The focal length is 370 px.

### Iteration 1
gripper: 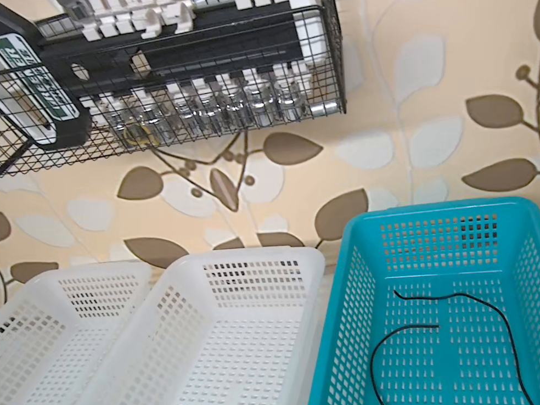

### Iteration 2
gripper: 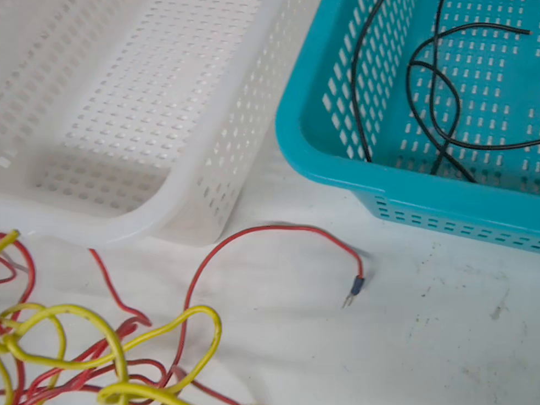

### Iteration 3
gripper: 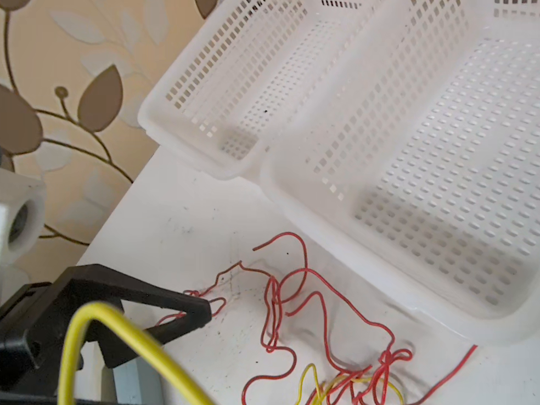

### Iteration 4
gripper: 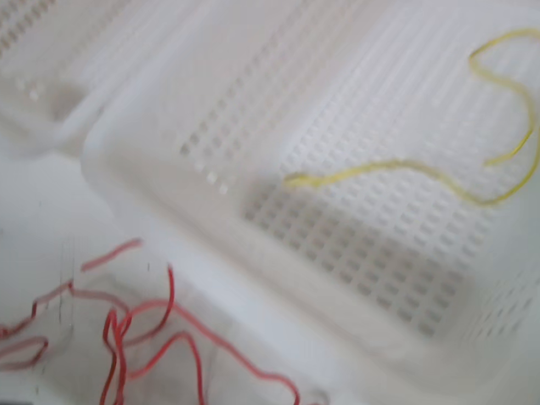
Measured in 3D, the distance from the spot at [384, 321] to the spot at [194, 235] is 12.7 cm.
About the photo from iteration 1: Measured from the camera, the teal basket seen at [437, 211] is 48.5 cm away.
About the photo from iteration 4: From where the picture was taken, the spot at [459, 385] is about 11.9 cm away.
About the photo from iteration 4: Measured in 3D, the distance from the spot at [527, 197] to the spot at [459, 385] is 16.1 cm.
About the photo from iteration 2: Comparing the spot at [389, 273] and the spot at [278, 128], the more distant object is the spot at [389, 273].
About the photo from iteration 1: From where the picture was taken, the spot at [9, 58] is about 37.9 cm away.
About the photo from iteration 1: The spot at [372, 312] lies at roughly 50.1 cm from the camera.
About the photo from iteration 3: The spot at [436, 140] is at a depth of 37.3 cm.
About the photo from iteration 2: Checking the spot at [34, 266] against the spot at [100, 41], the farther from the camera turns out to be the spot at [100, 41].
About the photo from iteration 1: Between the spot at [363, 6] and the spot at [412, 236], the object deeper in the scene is the spot at [412, 236].
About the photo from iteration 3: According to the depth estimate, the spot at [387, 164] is 39.6 cm from the camera.
